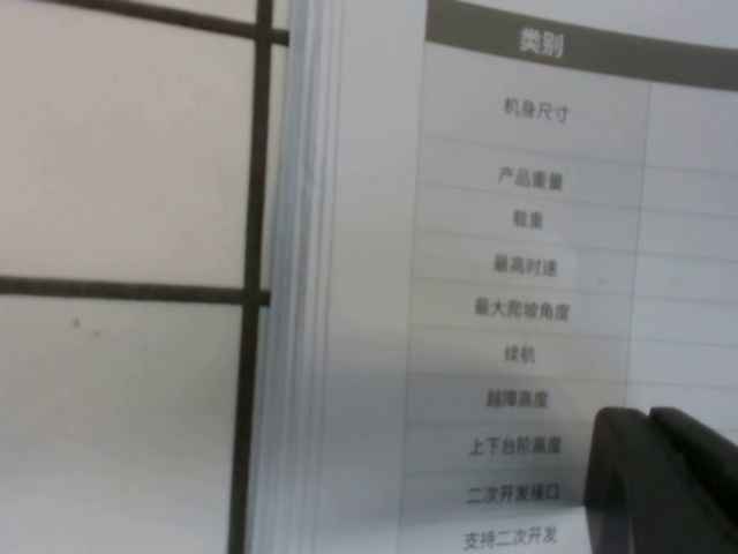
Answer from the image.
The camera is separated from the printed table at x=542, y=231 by 14.3cm.
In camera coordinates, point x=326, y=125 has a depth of 13.1cm.
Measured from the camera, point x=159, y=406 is 12.0cm away.
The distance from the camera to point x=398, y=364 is 13.4cm.
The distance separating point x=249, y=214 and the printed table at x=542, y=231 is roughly 6.0cm.
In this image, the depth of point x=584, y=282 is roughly 14.4cm.
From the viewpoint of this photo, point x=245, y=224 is 12.6cm away.
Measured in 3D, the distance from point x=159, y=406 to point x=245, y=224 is 3.5cm.
